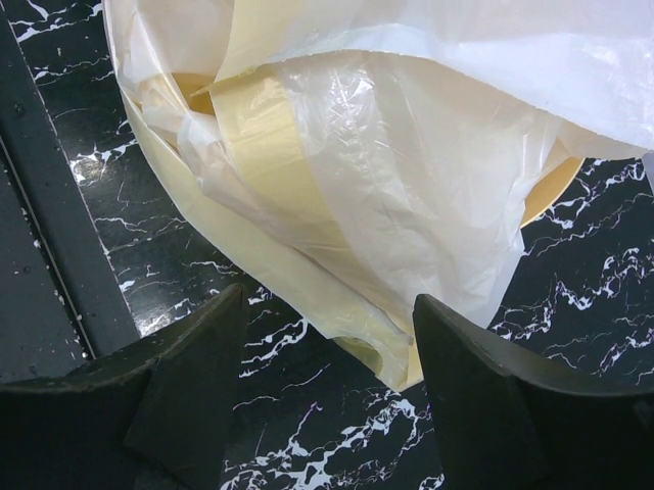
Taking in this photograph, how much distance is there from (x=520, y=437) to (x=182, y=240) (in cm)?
34.6

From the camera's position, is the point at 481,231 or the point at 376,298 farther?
the point at 376,298

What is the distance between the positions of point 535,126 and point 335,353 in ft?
1.009

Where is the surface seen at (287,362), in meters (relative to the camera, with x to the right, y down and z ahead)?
(-0.042, 0.110, 0.389)

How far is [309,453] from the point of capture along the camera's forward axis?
1.274 ft

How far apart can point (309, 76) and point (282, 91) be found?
0.010 meters

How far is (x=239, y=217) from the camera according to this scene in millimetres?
176

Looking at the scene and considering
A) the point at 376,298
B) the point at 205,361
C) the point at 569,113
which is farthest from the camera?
the point at 376,298

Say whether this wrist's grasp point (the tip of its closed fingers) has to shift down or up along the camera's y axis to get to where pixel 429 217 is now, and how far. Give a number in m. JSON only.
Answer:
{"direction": "up", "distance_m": 0.031}

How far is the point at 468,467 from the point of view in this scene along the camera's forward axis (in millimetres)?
90

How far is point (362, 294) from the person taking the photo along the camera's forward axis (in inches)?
7.20

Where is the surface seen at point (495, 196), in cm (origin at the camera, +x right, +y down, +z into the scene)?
(6.3, -2.0, 15.3)

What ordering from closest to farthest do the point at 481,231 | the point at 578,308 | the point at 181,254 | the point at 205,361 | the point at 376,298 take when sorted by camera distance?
1. the point at 205,361
2. the point at 481,231
3. the point at 376,298
4. the point at 181,254
5. the point at 578,308

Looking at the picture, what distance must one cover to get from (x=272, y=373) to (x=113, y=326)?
0.147 metres

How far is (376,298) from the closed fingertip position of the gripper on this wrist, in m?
0.038

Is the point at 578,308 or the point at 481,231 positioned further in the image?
the point at 578,308

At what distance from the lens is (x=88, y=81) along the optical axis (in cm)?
35.0

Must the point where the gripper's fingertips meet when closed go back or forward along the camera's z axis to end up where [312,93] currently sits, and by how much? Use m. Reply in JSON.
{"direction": "back", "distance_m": 0.019}

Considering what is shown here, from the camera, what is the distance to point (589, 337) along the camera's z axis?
52.3 cm

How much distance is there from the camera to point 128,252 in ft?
1.148

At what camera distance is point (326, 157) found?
13.5 cm

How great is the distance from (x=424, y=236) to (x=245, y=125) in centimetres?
7.7

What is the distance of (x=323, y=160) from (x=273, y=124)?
0.021 metres

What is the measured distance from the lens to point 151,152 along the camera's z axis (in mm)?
173

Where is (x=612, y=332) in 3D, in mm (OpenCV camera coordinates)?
(383, 113, 539)

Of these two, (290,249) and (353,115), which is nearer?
(353,115)

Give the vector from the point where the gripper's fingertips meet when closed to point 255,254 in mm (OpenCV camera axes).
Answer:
(-33, -17, 39)
